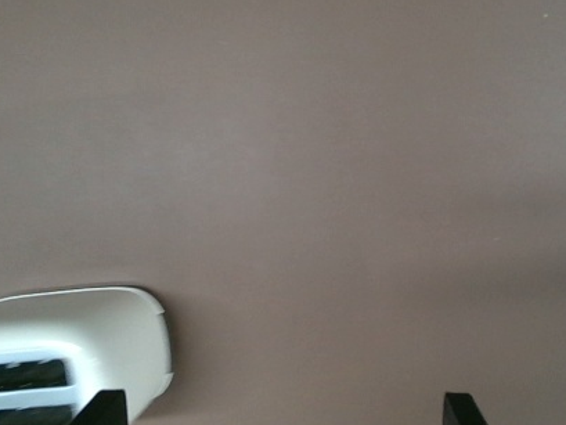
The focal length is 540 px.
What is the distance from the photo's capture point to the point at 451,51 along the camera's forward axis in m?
0.563

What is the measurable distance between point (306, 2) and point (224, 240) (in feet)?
0.900

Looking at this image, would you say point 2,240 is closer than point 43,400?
No

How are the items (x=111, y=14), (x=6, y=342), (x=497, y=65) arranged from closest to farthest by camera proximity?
(x=6, y=342)
(x=497, y=65)
(x=111, y=14)

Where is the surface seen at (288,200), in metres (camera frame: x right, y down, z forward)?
(0.007, -0.014, 0.595)

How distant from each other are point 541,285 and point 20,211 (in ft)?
1.949

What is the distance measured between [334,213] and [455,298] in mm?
163

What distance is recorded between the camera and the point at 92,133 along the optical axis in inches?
24.37

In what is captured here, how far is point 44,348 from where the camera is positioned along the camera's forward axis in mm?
481

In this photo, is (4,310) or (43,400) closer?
(43,400)

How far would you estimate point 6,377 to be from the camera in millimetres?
516

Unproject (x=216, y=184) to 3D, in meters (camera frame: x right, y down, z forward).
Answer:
(-0.073, -0.031, 0.604)

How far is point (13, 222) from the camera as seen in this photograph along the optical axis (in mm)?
638

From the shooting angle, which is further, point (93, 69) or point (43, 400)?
point (93, 69)

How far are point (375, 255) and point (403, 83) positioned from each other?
7.41 inches

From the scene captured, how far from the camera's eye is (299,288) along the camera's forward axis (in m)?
0.599

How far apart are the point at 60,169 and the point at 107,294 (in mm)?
153

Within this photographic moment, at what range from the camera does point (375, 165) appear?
1.904 ft

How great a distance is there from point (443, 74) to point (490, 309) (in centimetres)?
26.1

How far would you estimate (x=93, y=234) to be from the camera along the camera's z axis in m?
0.626

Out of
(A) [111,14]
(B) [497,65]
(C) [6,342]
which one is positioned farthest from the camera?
(A) [111,14]

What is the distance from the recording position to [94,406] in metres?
0.142

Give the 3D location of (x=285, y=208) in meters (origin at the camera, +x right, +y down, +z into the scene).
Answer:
(0.004, -0.004, 0.596)
